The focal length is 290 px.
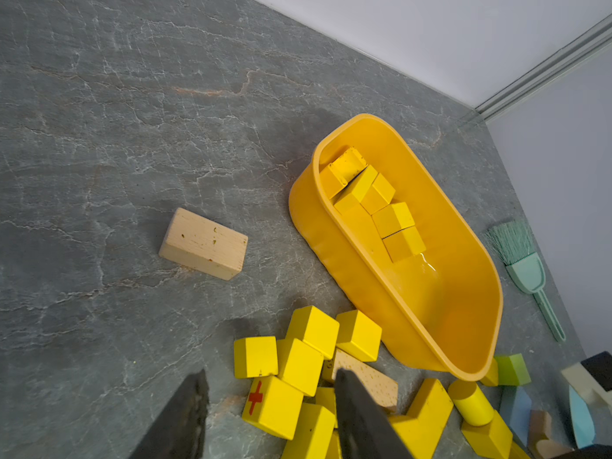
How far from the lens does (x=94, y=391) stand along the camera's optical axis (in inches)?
6.57

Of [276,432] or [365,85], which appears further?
[365,85]

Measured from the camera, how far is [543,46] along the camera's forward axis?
2.166 feet

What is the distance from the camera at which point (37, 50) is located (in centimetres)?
20.9

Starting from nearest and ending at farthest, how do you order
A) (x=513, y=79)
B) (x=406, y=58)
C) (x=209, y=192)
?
(x=209, y=192) → (x=406, y=58) → (x=513, y=79)

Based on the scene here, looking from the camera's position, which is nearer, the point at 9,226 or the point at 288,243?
the point at 9,226

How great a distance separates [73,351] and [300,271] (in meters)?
0.187

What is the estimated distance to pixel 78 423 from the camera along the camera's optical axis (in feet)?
0.517

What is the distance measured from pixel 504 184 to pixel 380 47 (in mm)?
372

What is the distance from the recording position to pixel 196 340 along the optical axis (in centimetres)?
21.2

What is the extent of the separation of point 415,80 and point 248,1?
1.192 ft

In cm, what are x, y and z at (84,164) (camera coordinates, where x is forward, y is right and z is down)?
(20.3, -17.0, -4.7)

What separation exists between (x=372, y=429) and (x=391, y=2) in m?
0.571

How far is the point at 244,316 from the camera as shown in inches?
9.45

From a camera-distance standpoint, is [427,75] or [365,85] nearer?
[365,85]

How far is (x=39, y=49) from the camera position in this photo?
210 mm

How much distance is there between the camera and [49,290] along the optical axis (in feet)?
0.551

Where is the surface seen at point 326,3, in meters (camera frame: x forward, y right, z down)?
(0.450, 0.029, -0.322)

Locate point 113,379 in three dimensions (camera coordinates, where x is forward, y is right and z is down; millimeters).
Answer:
(174, -123, 89)

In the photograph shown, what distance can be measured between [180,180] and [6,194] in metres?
0.119

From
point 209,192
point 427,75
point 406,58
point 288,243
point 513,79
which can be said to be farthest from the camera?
point 513,79

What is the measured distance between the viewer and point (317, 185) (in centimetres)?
24.3

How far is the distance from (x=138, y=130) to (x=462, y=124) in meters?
0.641
